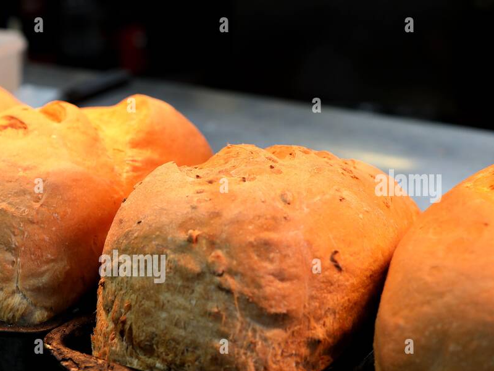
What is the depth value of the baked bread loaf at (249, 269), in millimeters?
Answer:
492 mm
